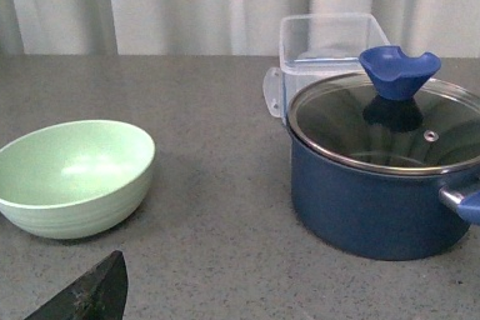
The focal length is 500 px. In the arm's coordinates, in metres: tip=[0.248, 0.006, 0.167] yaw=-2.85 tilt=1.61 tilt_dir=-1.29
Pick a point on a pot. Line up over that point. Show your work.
Pot: at (374, 179)
Going straight down, the gripper lands: below the image
Offset right in the image ≈ 0.051 m
Offset up in the image ≈ 0.209 m
Image right, in the arm's axes = (cos(yaw), sin(yaw)) = (cos(-2.85), sin(-2.85)) = (-0.958, -0.287)
Image up, in the arm's axes = (-sin(yaw), cos(yaw)) = (0.287, -0.958)
Move = offset right × image right + offset up × image up = 0.051 × (-0.958, -0.287) + 0.209 × (0.287, -0.958) = (0.011, -0.215) m
Goal = tip + move = (0.248, 0.006) + (0.011, -0.215) = (0.259, -0.209) m
Distance to move = √(0.011² + (-0.215)²) = 0.215 m
Lined up before moving (within 0.02 m)? 0.215 ≥ 0.02, so no
